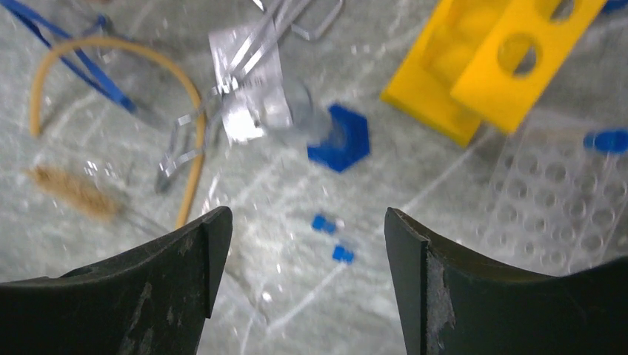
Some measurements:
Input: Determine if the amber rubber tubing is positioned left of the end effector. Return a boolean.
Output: true
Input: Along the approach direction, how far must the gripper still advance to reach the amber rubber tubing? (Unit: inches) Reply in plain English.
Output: The forward distance from the fingertips along the approach axis to the amber rubber tubing is 7 in.
